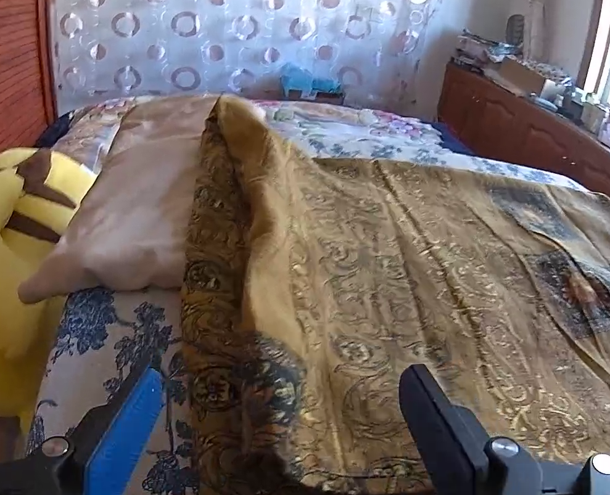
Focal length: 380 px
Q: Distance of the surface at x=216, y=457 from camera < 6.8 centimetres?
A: No.
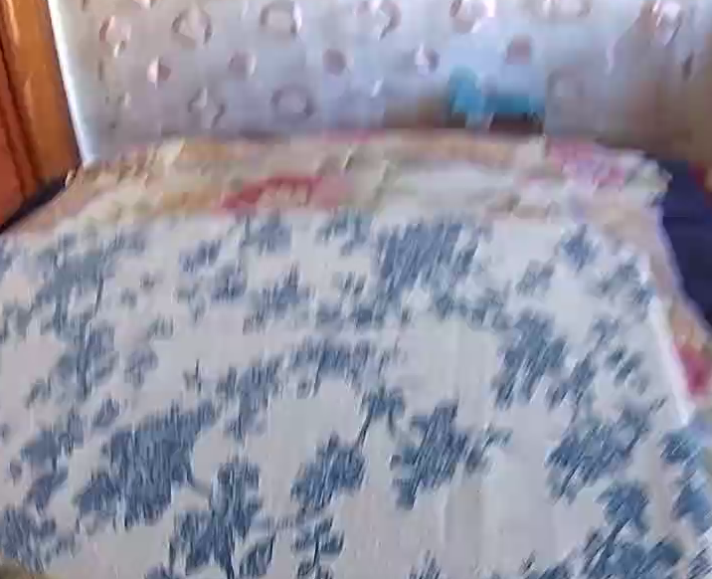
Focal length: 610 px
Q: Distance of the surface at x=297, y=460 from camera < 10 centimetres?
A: No.
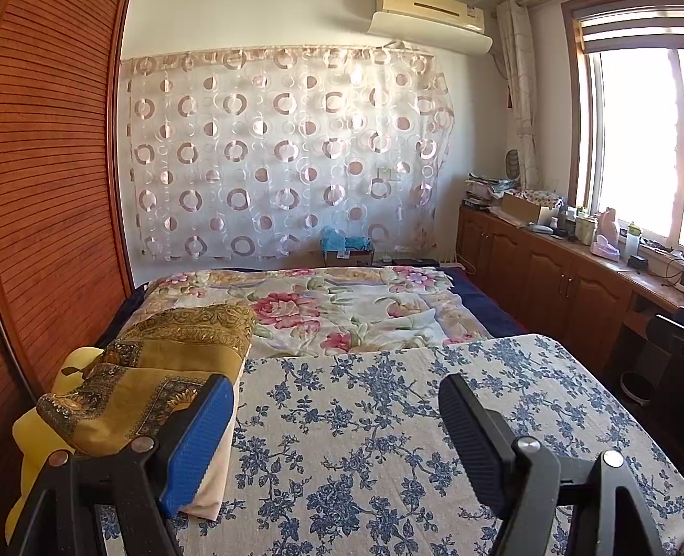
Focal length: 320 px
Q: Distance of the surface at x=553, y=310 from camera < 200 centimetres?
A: Yes.
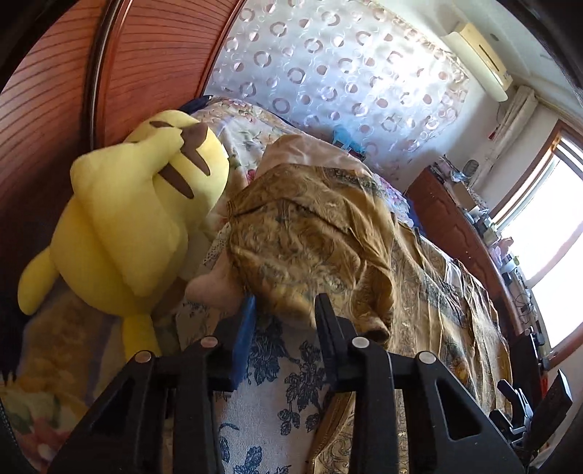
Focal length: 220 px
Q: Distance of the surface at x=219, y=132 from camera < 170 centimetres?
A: Yes.
